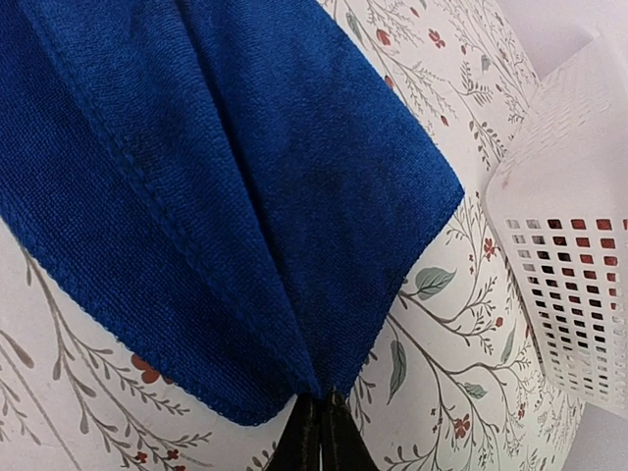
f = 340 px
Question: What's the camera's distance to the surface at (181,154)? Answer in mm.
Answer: approx. 91 millimeters

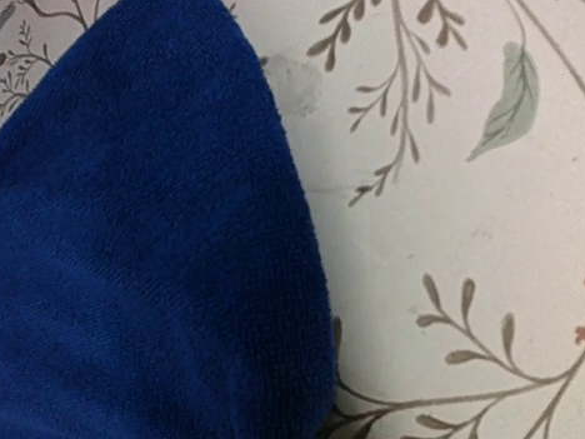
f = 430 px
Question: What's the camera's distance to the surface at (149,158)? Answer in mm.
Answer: approx. 111 millimeters

